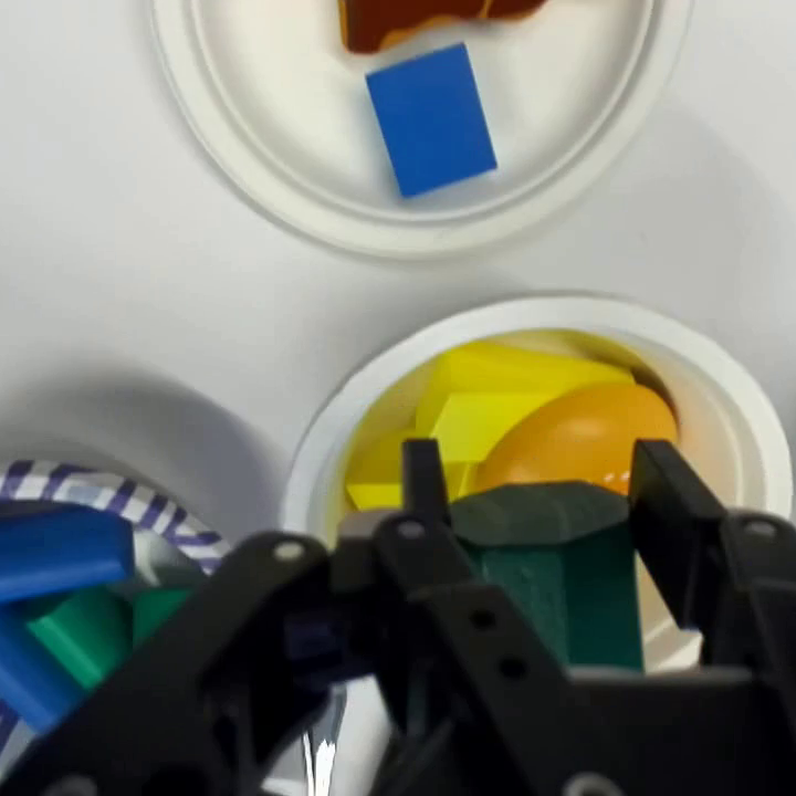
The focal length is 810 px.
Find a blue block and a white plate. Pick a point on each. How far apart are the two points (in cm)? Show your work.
Blue block: at (421, 90), depth ~ 24.0 cm
White plate: at (574, 64), depth ~ 25.2 cm
Offset in the image plane ~ 5.0 cm
Depth offset = 25.2 - 24.0 = 1.2 cm
Straight-line distance = sqrt(offset in the image plane**2 + depth offset**2) = sqrt(5.0**2 + 1.2**2) = 5.1 cm
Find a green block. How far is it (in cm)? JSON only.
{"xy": [77, 622], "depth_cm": 29.4}
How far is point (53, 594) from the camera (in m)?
0.30
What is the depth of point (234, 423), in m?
0.30
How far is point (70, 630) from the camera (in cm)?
29.2
